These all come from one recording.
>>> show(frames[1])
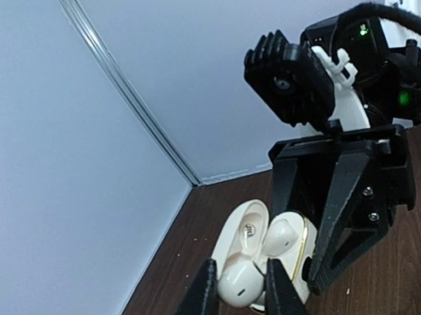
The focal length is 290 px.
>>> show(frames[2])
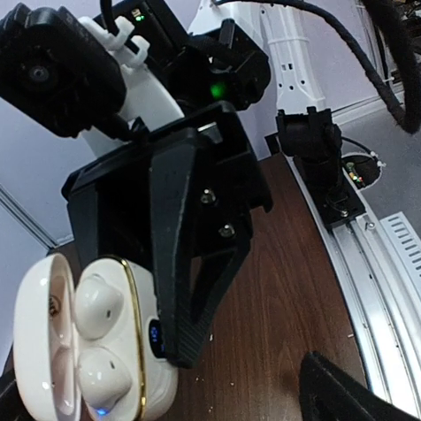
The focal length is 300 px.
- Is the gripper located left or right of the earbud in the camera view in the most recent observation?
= right
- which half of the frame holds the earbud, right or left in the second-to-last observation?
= right
